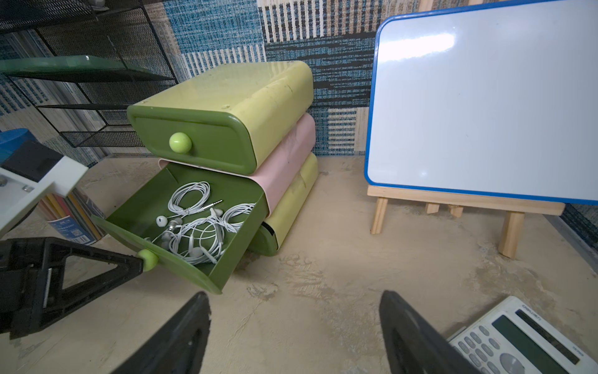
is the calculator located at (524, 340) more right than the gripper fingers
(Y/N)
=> Y
